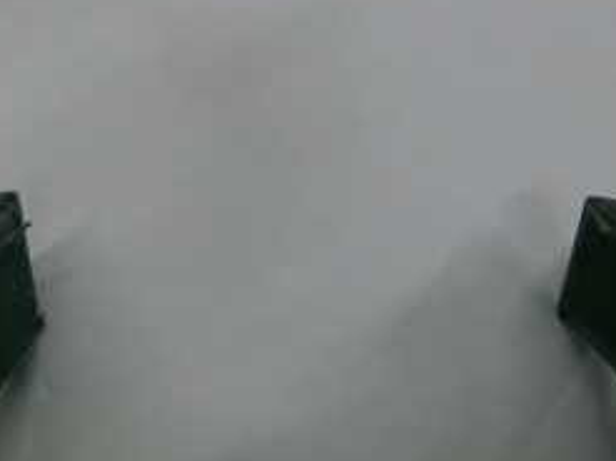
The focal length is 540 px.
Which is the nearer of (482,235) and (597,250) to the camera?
(597,250)

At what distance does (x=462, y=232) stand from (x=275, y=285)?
0.125 feet

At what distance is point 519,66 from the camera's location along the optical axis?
0.126 m

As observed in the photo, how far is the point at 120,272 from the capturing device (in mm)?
97

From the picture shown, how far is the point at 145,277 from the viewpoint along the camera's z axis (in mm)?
97

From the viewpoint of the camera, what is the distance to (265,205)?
4.12 inches

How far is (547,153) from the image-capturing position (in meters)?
0.117

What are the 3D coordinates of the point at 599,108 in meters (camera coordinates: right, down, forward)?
(0.064, -0.027, 0.124)

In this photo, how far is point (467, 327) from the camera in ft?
0.329

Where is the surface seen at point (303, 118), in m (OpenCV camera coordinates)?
(-0.001, -0.023, 0.113)

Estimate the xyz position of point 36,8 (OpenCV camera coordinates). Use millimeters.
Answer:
(-62, -51, 118)

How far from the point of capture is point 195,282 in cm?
9.7

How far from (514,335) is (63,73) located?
0.340 feet

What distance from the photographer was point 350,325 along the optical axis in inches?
3.84

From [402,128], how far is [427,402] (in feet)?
0.179

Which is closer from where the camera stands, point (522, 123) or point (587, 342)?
point (587, 342)

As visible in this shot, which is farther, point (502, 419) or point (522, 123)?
point (522, 123)

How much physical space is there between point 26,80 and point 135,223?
0.042 m

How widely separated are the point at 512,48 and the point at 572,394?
0.078 meters

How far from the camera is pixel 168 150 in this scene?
0.107 m

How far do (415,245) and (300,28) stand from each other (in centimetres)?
5.6
